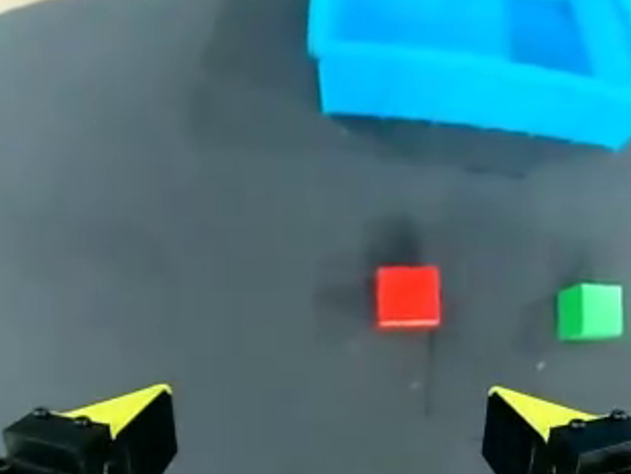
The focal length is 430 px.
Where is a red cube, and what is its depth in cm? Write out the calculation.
Pixel: (406, 295)
Opposite edges: (375, 298), (440, 298)
Apparent size = 440 - 375 = 65 px
Physical size ≈ 3.3 cm
Depth = focal length × physical size / apparent size = 430 × 3.3 / 65 = 21.8 cm
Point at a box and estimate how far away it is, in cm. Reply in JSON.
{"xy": [487, 21], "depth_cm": 29.5}
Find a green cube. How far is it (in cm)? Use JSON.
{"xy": [591, 312], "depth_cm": 20.6}
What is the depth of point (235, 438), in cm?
21.9
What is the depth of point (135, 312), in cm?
23.8
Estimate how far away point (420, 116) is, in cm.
26.7
